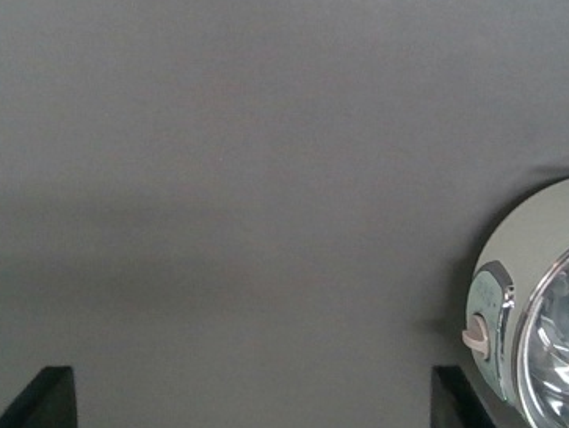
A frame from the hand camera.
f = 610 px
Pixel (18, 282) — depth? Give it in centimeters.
61.5
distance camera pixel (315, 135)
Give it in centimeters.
57.3
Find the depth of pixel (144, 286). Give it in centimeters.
61.5
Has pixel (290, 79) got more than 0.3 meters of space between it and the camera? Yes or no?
yes
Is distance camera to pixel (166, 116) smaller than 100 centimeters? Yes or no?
yes
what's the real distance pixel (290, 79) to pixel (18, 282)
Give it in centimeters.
34.2
